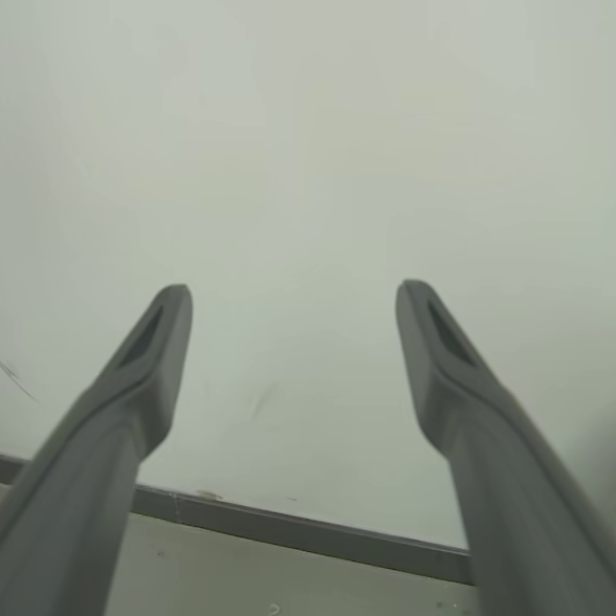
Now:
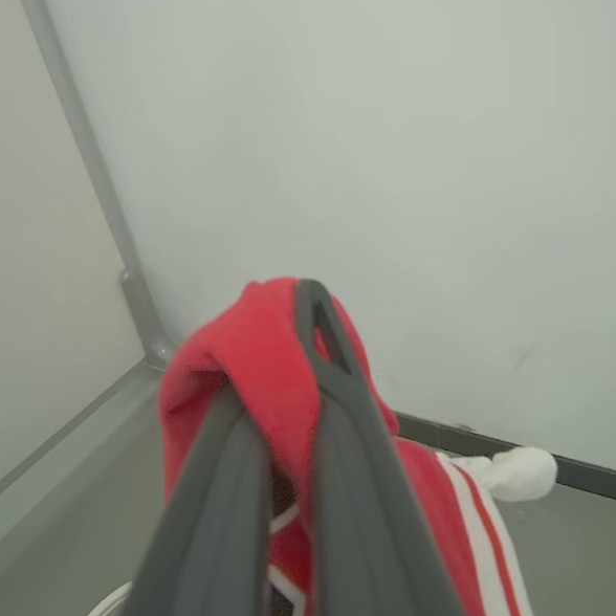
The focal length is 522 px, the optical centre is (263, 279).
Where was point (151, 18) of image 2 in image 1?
out of view
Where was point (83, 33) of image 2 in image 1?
out of view
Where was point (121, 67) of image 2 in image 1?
out of view
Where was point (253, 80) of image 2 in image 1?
out of view
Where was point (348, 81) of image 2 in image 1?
out of view
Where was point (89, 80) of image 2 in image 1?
out of view
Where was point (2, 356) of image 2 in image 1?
out of view
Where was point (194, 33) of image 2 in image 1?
out of view
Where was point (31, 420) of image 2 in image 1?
out of view
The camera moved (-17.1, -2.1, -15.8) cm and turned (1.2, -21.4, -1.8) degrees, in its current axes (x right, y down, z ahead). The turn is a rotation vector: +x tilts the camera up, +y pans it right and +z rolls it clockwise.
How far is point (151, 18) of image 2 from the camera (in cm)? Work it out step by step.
Same point in image 1: out of view, so can't triangulate
Depth by eye ≈ 55.8 cm
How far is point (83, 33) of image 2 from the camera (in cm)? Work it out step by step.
Same point in image 1: out of view, so can't triangulate
Depth by eye ≈ 62.2 cm
